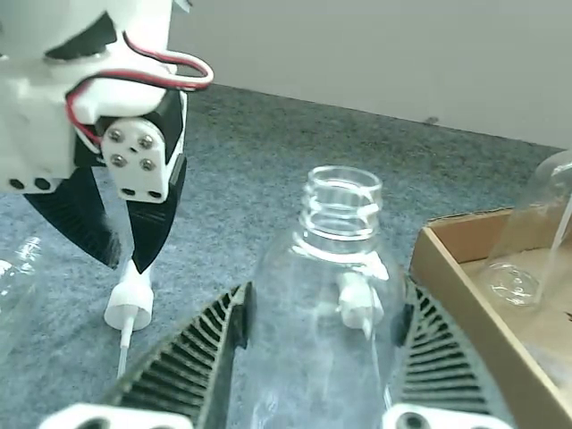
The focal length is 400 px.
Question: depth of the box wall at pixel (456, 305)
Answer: Depth: 21.4 cm.

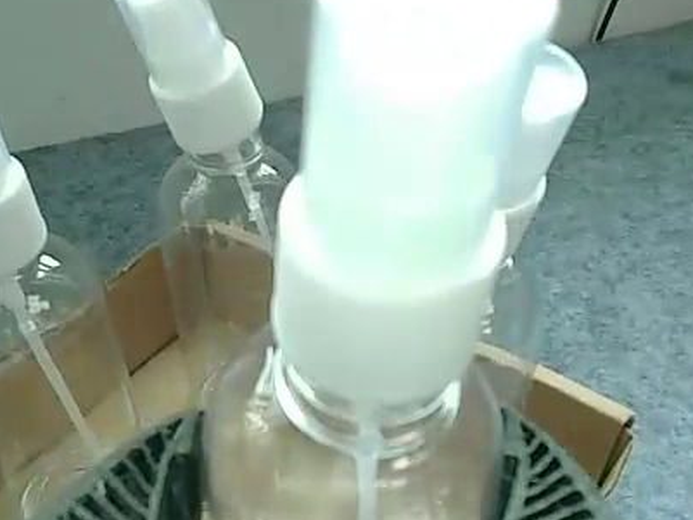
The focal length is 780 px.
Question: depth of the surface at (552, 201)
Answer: Depth: 34.9 cm.

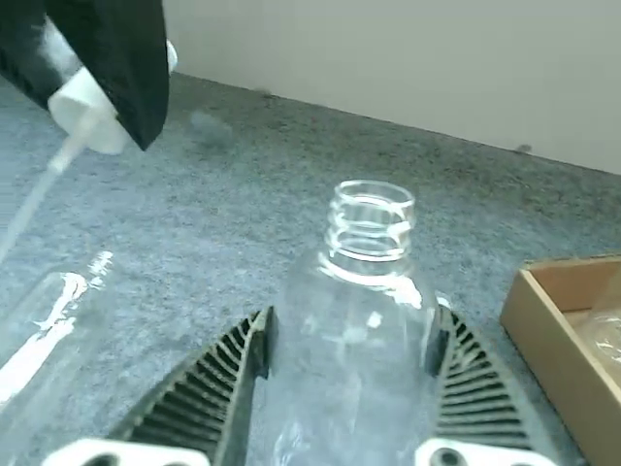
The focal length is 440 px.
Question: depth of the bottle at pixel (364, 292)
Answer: Depth: 10.2 cm.

